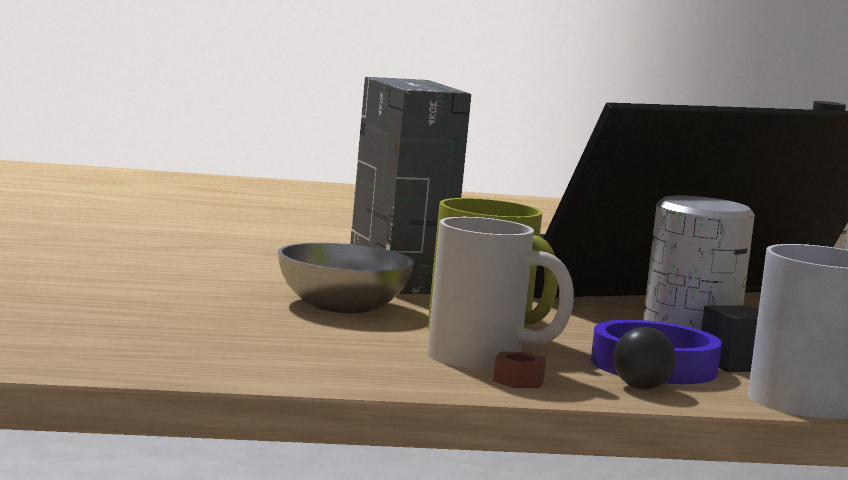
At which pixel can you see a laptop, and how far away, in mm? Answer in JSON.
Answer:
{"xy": [700, 161], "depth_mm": 1540}

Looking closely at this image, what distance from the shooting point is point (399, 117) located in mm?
1512

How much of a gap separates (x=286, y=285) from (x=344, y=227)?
0.955 feet

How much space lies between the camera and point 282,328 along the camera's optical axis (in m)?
1.382

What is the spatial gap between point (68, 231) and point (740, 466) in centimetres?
222.4

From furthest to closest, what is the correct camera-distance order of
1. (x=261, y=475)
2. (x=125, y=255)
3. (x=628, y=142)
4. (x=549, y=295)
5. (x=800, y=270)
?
(x=261, y=475), (x=125, y=255), (x=628, y=142), (x=549, y=295), (x=800, y=270)

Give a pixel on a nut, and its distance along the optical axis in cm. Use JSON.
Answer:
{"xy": [519, 369], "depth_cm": 127.4}

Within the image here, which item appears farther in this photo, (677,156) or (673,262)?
(677,156)

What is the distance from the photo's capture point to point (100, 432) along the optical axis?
1.186 m

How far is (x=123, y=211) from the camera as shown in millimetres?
1789

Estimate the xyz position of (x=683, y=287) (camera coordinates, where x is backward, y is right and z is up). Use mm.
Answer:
(-1416, 194, -36)

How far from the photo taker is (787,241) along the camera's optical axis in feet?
5.440

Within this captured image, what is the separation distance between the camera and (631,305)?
1.581 m

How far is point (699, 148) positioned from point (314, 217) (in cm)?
46.6

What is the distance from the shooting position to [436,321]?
4.359ft

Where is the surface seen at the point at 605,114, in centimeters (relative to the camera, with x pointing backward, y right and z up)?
(-146.3, 14.0, 9.7)

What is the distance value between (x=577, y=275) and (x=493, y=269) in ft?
0.931

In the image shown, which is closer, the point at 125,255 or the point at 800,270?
the point at 800,270

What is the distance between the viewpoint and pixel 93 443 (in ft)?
11.156
